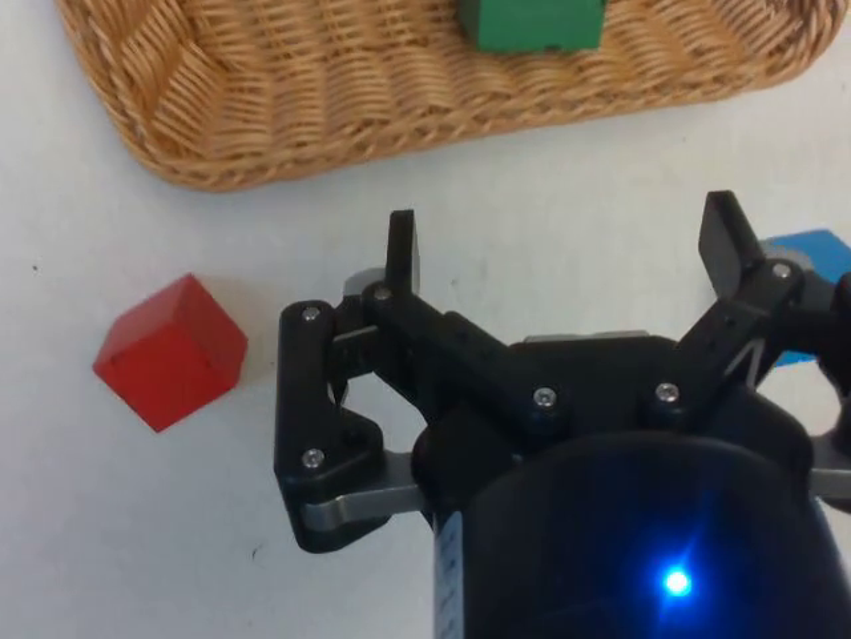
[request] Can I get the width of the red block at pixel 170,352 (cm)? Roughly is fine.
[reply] 7 cm
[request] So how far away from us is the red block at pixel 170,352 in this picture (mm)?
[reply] 387 mm
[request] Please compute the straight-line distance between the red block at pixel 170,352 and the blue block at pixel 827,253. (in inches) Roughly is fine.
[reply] 13 in
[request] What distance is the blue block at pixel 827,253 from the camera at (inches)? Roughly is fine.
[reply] 16 in
